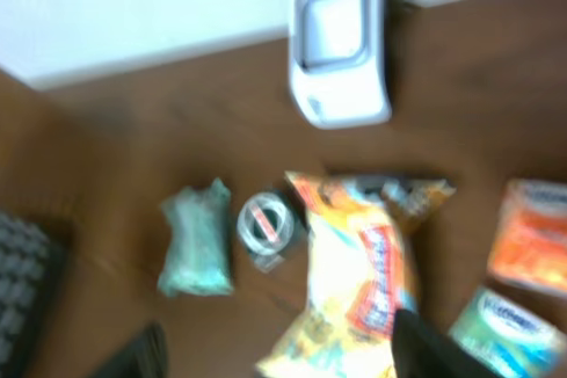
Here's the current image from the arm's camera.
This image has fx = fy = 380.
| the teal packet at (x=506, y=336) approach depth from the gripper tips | 11.6 cm |
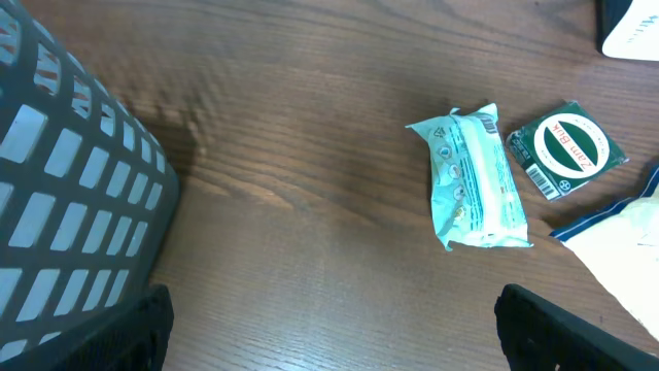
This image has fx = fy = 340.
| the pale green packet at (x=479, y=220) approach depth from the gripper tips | 14.1 cm |
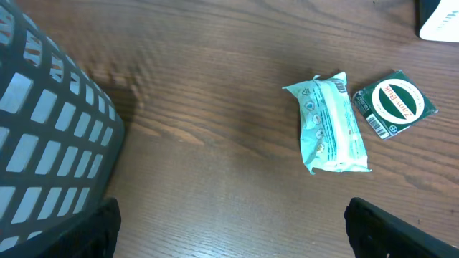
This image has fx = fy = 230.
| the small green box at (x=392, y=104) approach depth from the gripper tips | 18.1 cm |
